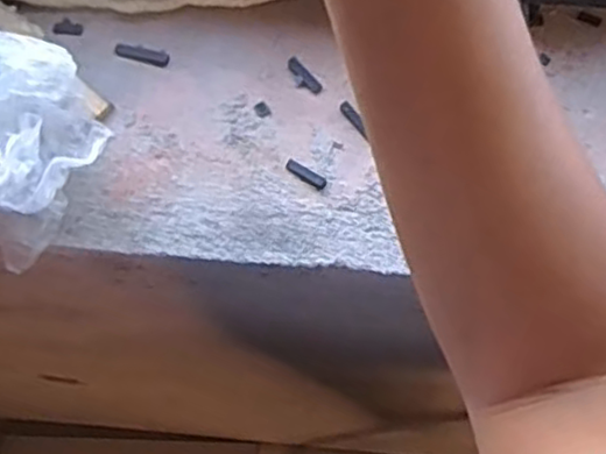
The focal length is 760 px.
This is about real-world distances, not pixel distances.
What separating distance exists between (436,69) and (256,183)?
29.1cm

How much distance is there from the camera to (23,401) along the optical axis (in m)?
2.059

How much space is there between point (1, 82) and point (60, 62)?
0.040 metres

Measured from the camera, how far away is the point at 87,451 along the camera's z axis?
8.240 ft

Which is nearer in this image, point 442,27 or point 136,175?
point 442,27

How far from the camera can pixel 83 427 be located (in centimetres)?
225.6

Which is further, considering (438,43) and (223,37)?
(223,37)

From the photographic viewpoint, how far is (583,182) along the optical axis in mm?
310

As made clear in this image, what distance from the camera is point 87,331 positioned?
0.918 metres

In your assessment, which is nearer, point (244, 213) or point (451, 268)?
point (451, 268)

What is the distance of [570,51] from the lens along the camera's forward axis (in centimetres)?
58.2

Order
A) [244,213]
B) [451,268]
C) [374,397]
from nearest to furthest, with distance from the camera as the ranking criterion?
[451,268] → [244,213] → [374,397]

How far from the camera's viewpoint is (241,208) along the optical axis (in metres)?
0.568

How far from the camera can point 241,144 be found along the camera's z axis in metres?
0.585

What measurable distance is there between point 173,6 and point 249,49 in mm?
71

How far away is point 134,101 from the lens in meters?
0.609

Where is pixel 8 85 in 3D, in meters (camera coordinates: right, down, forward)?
(-0.194, -0.092, 0.544)

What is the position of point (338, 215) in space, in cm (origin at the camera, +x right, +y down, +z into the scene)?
(2.7, -0.8, 55.6)

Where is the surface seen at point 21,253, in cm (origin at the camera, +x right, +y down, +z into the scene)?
(-20.1, 2.1, 57.6)

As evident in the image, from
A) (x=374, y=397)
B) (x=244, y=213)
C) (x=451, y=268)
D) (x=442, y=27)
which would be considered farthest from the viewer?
(x=374, y=397)

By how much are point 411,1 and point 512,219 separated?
0.308 ft

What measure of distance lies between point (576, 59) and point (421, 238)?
12.58 inches

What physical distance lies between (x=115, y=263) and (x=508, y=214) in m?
0.361
